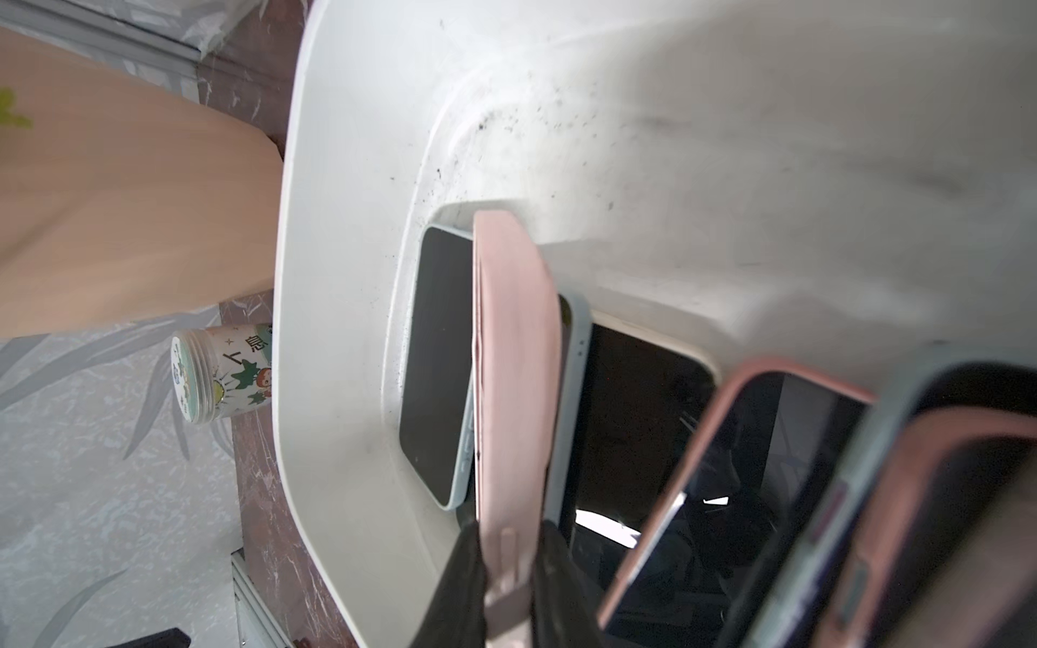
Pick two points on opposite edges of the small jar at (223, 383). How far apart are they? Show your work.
Actual size ≈ 7.9 cm
Opposite edges: (220, 327), (225, 417)
Size in pixels = √((225 − 220)² + (417 − 327)²) = 90 px
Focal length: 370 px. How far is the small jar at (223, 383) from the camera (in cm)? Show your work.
Distance = focal length × actual size ÷ size in pixels = 370 × 7.9 ÷ 90 = 32.5 cm
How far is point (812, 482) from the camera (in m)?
0.108
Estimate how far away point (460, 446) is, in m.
0.201
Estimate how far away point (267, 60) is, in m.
0.347
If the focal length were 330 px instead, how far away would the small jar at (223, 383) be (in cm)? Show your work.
Distance = focal length × actual size ÷ size in pixels = 330 × 7.9 ÷ 90 = 29.0 cm
